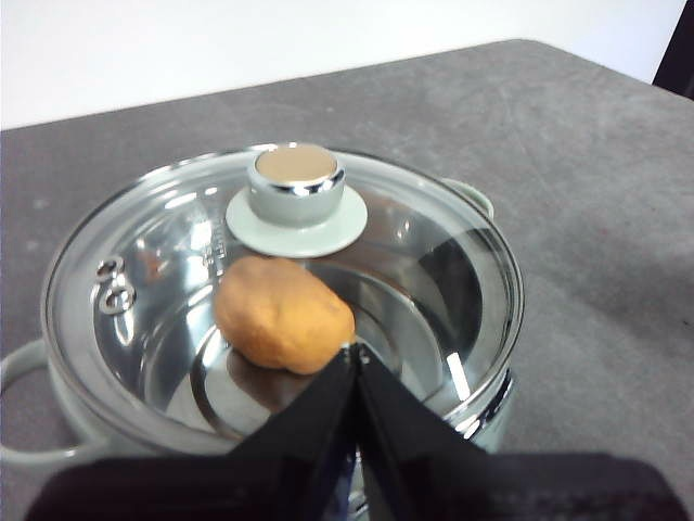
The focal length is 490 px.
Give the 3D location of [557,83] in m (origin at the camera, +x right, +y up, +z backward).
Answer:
(0.345, 0.303, -0.842)

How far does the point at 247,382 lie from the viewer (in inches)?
12.57

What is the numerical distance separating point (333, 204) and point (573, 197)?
43.4cm

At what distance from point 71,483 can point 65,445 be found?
327 millimetres

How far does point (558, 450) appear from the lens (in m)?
0.336

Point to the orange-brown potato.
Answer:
(284, 314)

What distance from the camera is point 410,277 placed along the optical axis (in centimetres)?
34.2

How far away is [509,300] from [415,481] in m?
0.211

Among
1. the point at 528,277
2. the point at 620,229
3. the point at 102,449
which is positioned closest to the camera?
the point at 102,449

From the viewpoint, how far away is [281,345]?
286 mm

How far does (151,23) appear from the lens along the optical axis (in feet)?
2.115

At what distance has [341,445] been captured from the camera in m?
0.100

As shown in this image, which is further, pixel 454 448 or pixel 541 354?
pixel 541 354

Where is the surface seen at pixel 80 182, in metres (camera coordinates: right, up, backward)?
(-0.305, 0.087, -0.550)

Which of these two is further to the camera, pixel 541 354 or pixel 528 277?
pixel 528 277

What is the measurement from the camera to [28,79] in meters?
0.608

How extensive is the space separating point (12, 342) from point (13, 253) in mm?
117

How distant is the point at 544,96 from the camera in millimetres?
797
